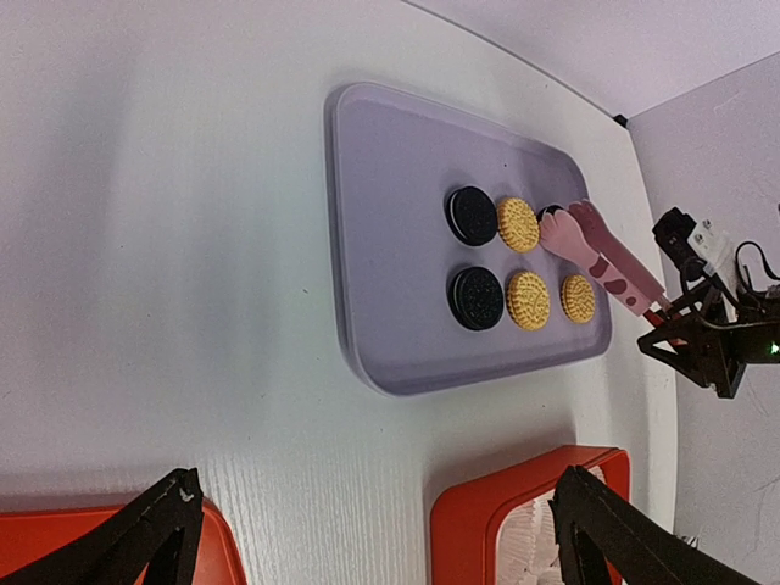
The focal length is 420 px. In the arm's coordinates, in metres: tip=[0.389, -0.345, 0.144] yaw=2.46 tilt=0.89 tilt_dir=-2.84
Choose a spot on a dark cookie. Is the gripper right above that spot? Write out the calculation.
Dark cookie: pixel (475, 293)
Where the gripper would land: (235, 438)
Error right in the image: about 0.159 m
Error up in the image: about 0.097 m
Image right, in the arm's axes = (cos(yaw), sin(yaw)) = (cos(2.46), sin(2.46)) = (-0.777, 0.630)
Image up, in the arm's axes = (-sin(yaw), cos(yaw)) = (-0.630, -0.777)
Move = error right * image right + error up * image up = 0.159 * (-0.777, 0.630) + 0.097 * (-0.630, -0.777) = (-0.185, 0.025) m
Goal = tip + move = (0.389, -0.345) + (-0.185, 0.025) = (0.204, -0.320) m
Length of the move = sqrt((-0.185)^2 + 0.025^2) = 0.187 m
Lined up (within 0.02 m)? 0.187 >= 0.02, so no
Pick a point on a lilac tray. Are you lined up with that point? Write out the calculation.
Lilac tray: pixel (402, 149)
Where the gripper would land: (235, 438)
Error right in the image: about 0.103 m
Error up in the image: about 0.200 m
Image right, in the arm's axes = (cos(yaw), sin(yaw)) = (cos(2.46), sin(2.46)) = (-0.777, 0.630)
Image up, in the arm's axes = (-sin(yaw), cos(yaw)) = (-0.630, -0.777)
Move = error right * image right + error up * image up = 0.103 * (-0.777, 0.630) + 0.200 * (-0.630, -0.777) = (-0.206, -0.091) m
Goal = tip + move = (0.389, -0.345) + (-0.206, -0.091) = (0.183, -0.436) m
Length of the move = sqrt((-0.206)^2 + (-0.091)^2) = 0.225 m
Lined up (within 0.02 m)? 0.225 >= 0.02, so no
